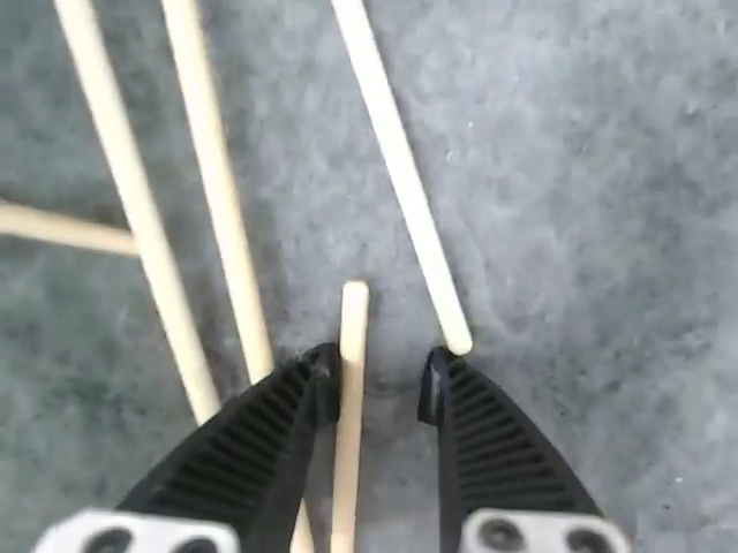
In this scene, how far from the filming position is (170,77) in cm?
12.3

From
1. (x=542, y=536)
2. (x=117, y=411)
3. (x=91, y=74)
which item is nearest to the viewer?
(x=542, y=536)

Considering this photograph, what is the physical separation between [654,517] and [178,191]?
15.8 centimetres

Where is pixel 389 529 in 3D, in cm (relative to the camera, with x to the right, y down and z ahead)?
(0.7, 7.0, 14.2)

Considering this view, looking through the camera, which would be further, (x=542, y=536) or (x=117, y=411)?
(x=117, y=411)

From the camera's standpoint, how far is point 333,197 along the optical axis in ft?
0.424

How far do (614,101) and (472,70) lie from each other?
3.6 centimetres

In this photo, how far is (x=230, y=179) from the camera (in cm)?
12.2

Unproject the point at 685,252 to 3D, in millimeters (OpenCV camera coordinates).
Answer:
(83, -5, 135)

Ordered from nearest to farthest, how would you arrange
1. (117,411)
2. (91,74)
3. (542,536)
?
(542,536)
(91,74)
(117,411)

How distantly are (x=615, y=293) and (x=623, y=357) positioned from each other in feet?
0.059

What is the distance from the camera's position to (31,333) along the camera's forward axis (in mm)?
131

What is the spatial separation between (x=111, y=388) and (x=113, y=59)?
81 millimetres

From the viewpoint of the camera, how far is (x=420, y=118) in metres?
0.126

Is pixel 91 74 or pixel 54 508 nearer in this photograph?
pixel 91 74

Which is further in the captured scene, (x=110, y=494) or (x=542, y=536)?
(x=110, y=494)

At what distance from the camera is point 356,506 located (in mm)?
143

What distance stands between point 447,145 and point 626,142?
0.145 feet

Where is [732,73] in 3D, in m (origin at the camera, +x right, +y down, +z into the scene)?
(0.088, -0.047, 0.125)

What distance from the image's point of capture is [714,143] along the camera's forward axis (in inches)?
5.14

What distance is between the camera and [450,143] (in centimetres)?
12.8

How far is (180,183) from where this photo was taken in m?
0.127

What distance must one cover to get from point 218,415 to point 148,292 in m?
0.047
